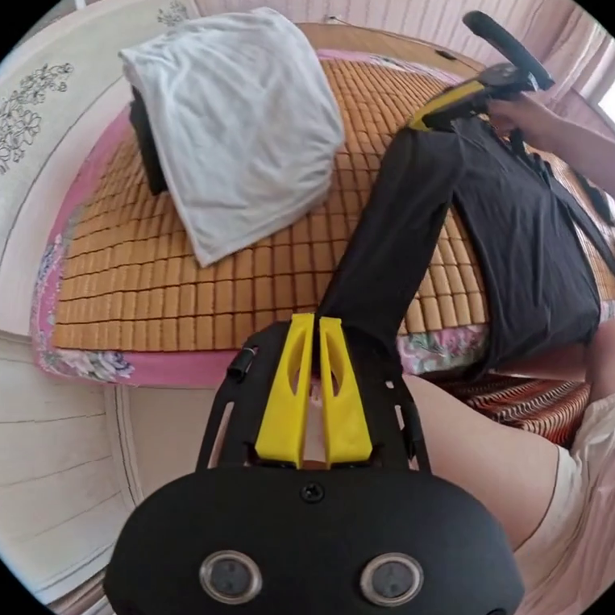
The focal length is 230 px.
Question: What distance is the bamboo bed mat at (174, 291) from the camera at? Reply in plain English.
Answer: From where the picture was taken, the bamboo bed mat at (174, 291) is about 29.5 cm away.

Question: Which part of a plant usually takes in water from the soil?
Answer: The roots usually take in water from the soil.

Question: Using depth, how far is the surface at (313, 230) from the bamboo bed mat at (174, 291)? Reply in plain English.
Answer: From the surface at (313, 230) to the bamboo bed mat at (174, 291) it is 21.5 cm.

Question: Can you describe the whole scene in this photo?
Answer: A black gripper with yellow jaws is in the foreground, holding part of a dark garment over a bed covered with a brown tiled mat. A white cloth is draped over something dark on the mat, and a person's hand holds a second black and yellow gripper at the upper right. The person's bare leg is visible at the lower right.

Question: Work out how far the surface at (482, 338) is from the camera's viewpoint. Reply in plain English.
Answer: The estimated depth of the surface at (482, 338) from the camera is 28.3 cm.

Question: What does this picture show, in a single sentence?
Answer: Two black and yellow grippers are being used to handle a dark garment on a bed with a tiled mat.

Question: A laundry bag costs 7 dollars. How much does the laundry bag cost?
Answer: The laundry bag costs 7 dollars.

